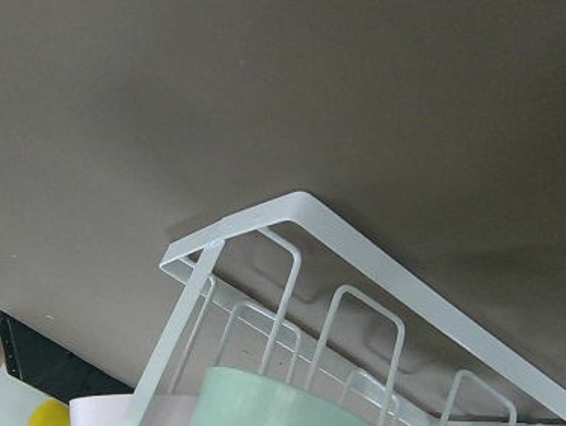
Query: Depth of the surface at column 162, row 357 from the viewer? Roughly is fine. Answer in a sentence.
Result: The surface at column 162, row 357 sits about 30 cm away.
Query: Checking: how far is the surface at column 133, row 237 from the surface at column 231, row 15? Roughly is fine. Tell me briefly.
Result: approx 21 cm
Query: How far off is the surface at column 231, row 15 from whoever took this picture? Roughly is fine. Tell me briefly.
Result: Somewhere near 22 cm.
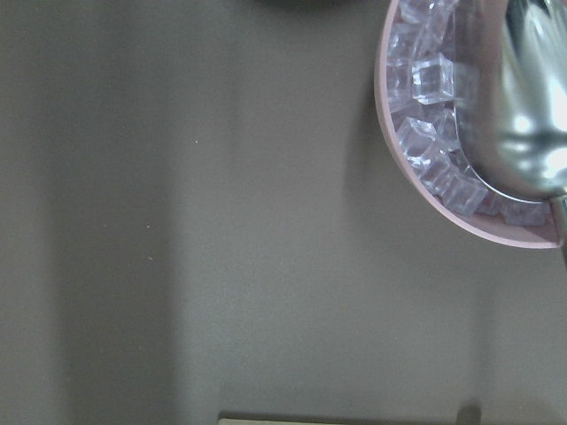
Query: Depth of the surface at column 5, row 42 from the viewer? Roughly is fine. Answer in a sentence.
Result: The surface at column 5, row 42 sits about 29 cm away.
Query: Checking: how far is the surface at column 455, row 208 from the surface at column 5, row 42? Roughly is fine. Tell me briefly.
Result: approx 33 cm
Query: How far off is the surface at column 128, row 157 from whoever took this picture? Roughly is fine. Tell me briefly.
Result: Somewhere near 31 cm.
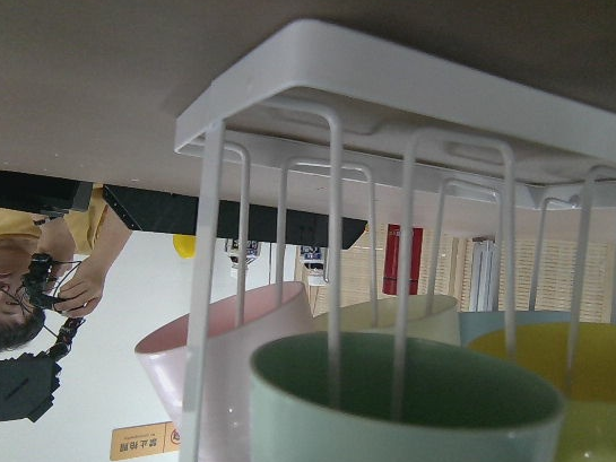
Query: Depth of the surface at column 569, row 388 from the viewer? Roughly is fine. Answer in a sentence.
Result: The surface at column 569, row 388 sits about 18 cm away.
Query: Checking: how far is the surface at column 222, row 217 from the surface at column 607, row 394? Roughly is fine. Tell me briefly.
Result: approx 52 cm
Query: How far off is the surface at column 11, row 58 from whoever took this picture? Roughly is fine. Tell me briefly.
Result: Somewhere near 16 cm.
